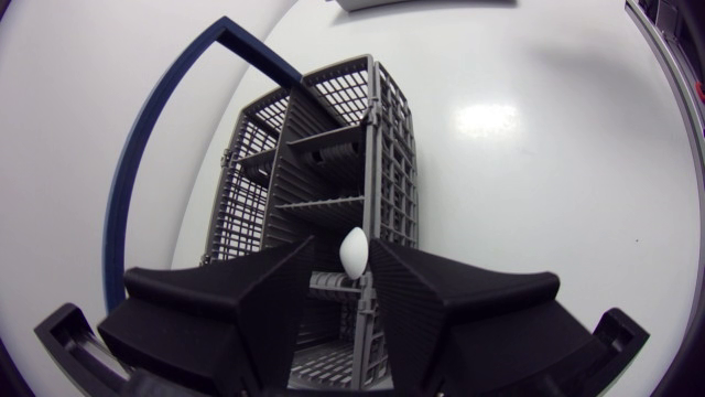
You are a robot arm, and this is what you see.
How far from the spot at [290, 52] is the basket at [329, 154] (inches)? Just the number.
16.1
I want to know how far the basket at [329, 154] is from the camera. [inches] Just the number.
7.4
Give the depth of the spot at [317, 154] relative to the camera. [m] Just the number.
0.197
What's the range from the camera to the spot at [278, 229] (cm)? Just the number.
16.6
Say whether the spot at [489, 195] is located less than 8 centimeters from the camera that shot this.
No
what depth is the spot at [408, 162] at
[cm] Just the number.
18.9
